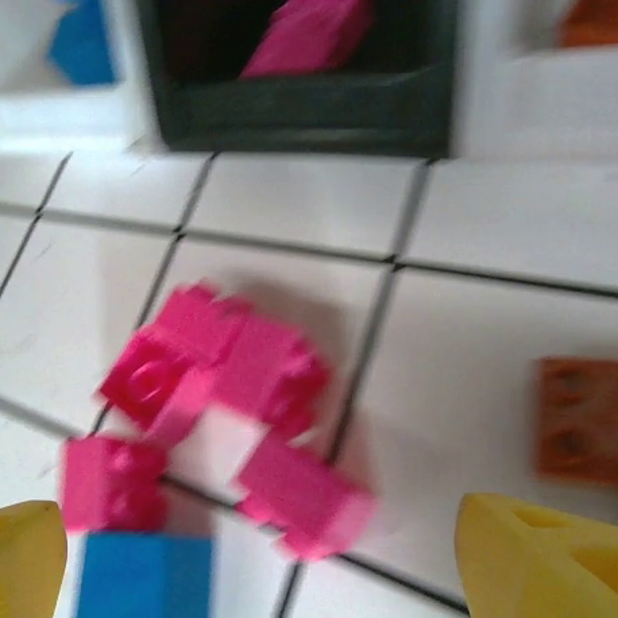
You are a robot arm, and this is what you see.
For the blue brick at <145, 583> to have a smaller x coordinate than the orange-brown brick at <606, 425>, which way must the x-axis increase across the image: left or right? Right
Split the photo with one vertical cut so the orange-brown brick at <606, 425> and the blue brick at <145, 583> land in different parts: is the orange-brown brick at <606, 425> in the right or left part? Right
